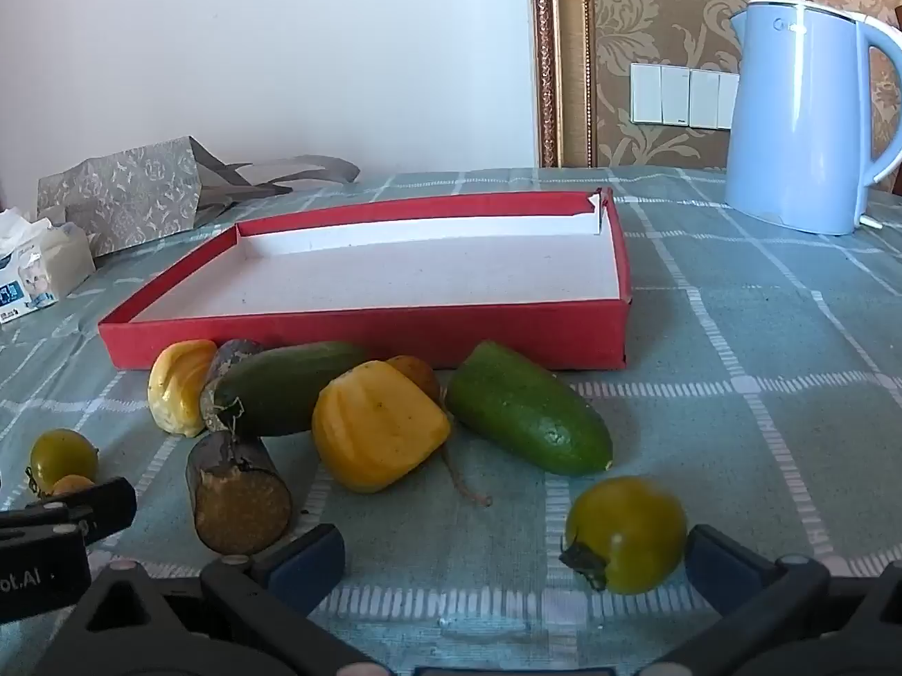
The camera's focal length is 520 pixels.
[request] In the image, is the blue kettle down or up with respect to the yellow starfruit?
A. down
B. up
[reply] B. up
[request] In the photo, is the blue kettle further right or further left than the yellow starfruit?
A. right
B. left
[reply] A. right
[request] Is the width of the yellow starfruit over 0.83 in?
A. Yes
B. No
[reply] A. Yes
[request] So to get the yellow starfruit to the blue kettle, are we moving it closer to the camera or farther from the camera?
A. farther
B. closer
[reply] A. farther
